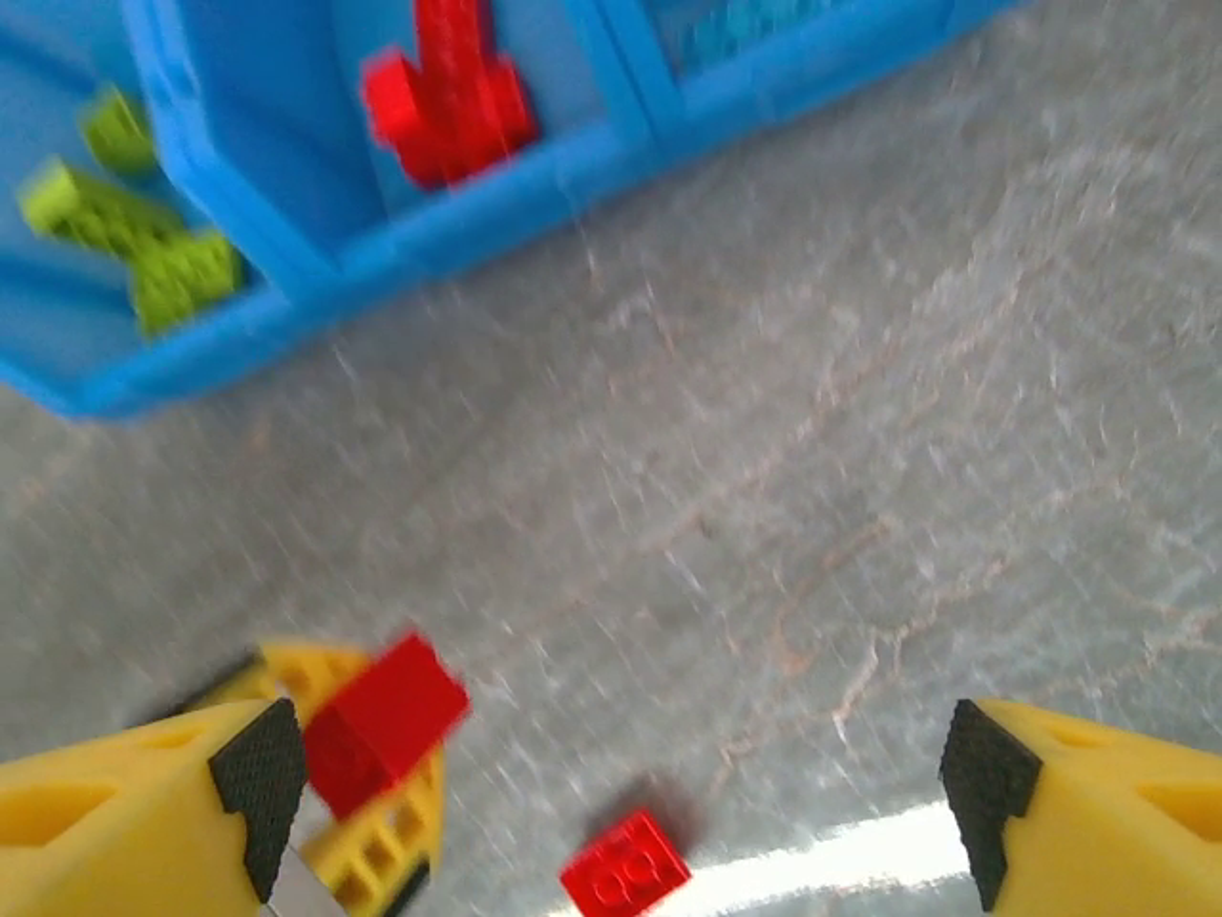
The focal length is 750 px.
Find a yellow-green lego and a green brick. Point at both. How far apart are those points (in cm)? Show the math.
Yellow-green lego: pixel (69, 205), depth ≈ 34.7 cm
Green brick: pixel (184, 276), depth ≈ 38.0 cm
Offset across the image ≈ 4.3 cm
Depth offset = 38.0 − 34.7 = 3.3 cm
Distance = √(offset across the image² + depth offset²) = √(4.3² + 3.3²) = 5.4 cm
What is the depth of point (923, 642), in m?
0.290
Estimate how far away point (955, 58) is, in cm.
29.8
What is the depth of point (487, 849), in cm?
33.7
